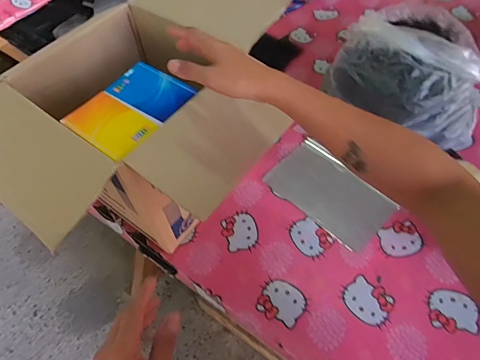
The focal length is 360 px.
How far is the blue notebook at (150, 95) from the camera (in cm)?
55.4
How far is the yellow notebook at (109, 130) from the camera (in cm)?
52.0
